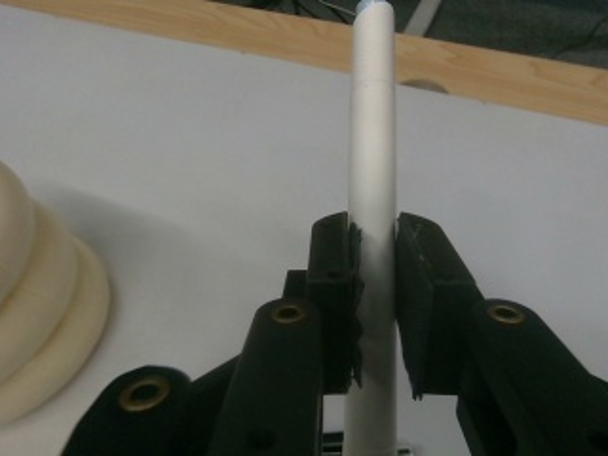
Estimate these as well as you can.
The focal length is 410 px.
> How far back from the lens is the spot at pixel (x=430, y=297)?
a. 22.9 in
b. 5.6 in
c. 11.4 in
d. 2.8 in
d
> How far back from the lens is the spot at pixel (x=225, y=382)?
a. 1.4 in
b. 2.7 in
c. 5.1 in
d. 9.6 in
b
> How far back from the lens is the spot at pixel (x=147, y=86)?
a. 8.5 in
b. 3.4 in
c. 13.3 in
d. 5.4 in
c
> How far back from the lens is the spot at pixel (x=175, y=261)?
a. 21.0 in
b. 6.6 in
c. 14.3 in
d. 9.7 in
d
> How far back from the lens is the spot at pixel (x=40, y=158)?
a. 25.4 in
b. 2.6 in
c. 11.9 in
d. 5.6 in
c
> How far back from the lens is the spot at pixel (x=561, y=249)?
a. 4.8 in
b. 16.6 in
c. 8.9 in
c
